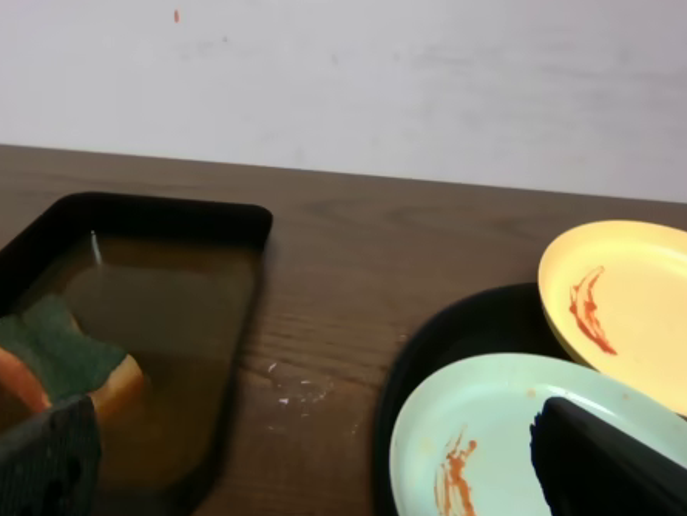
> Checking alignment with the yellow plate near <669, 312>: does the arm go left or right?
right
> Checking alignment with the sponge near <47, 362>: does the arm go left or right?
left
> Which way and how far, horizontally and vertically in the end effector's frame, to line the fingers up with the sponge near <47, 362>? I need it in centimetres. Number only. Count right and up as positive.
[-15.6, -11.5]
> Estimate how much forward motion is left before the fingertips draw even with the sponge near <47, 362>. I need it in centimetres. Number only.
15.8
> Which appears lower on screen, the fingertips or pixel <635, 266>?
the fingertips
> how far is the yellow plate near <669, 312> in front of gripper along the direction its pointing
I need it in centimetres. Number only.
23.7
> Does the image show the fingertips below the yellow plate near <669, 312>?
yes
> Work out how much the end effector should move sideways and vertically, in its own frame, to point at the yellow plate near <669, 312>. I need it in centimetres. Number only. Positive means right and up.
[25.9, -13.3]
